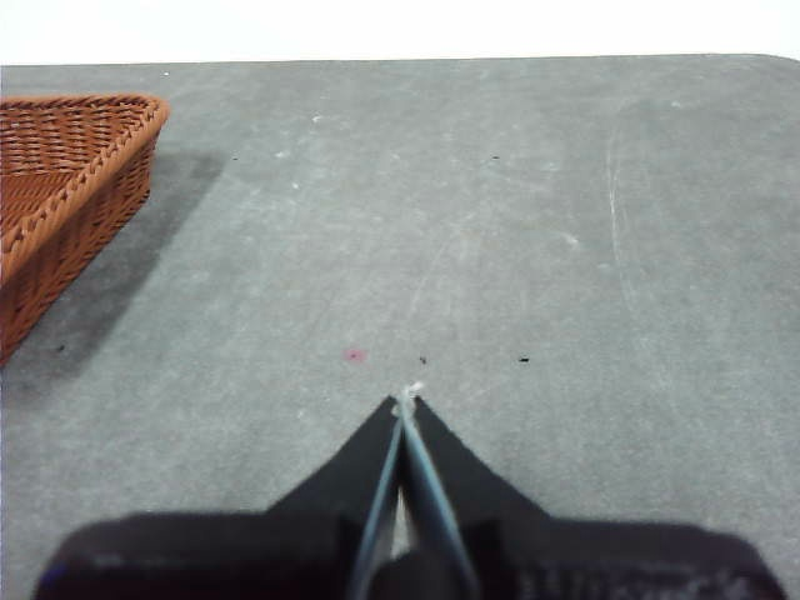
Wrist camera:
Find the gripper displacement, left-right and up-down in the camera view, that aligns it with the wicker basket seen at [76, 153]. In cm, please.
25.8 cm left / 1.8 cm up
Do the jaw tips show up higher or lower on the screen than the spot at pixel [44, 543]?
higher
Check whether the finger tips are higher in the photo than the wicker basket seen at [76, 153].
no
